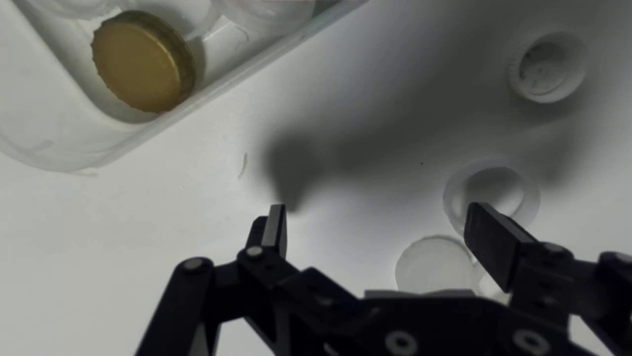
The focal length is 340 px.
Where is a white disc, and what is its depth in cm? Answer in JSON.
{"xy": [435, 262], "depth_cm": 17.5}
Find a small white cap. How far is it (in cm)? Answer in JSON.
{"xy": [548, 68], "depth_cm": 14.1}
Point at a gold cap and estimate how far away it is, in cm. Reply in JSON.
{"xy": [143, 61], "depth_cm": 13.1}
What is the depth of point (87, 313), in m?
0.20
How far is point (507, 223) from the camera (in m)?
0.13
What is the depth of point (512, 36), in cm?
13.8
